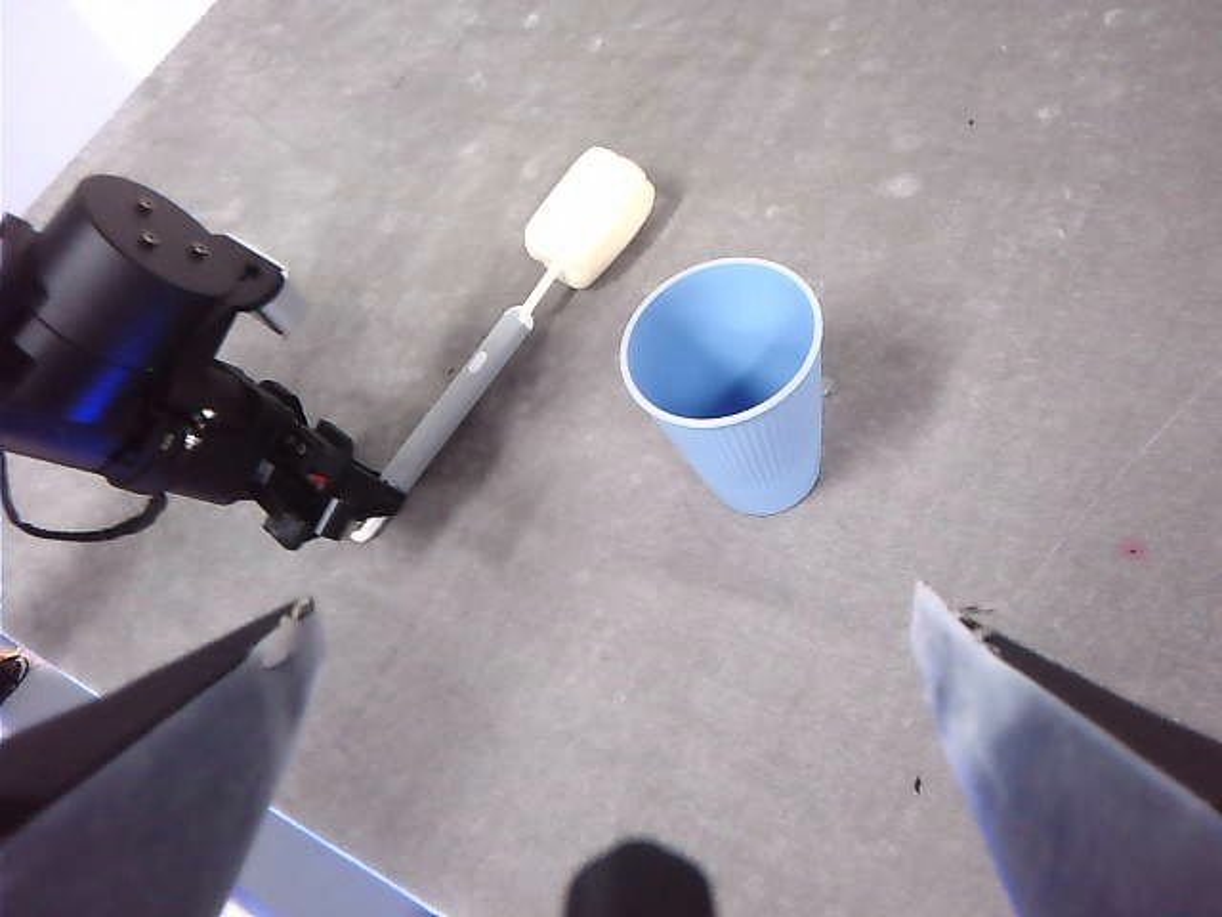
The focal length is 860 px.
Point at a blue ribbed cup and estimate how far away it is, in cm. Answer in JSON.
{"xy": [722, 344], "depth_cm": 40.0}
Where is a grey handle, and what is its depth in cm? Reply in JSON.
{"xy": [506, 335], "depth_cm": 49.9}
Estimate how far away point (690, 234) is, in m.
0.523
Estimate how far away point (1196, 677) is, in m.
0.329
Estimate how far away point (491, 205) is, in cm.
59.1
